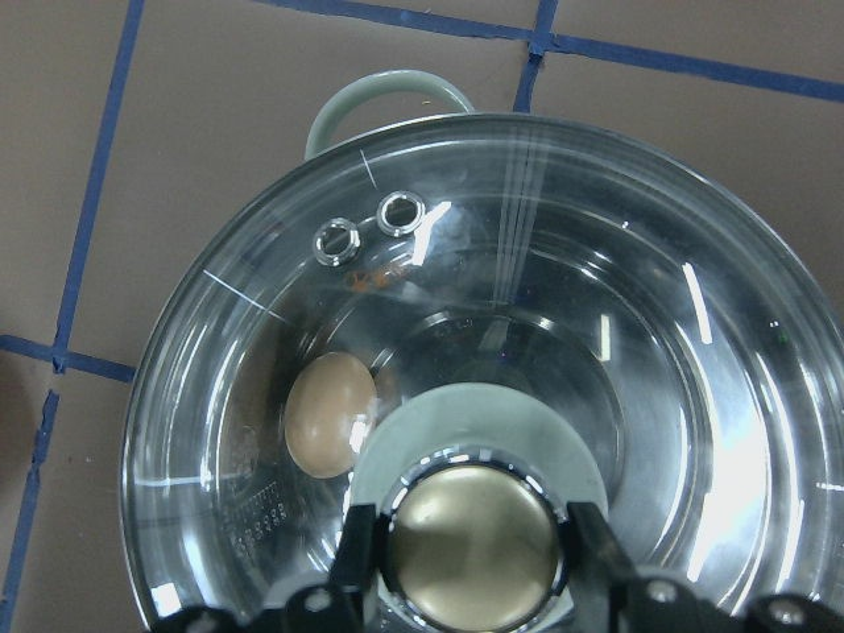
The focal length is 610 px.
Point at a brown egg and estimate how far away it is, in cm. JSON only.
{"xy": [330, 412], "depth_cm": 26.5}
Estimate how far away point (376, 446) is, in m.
0.17
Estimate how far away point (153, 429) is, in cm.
21.2
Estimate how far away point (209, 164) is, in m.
0.36
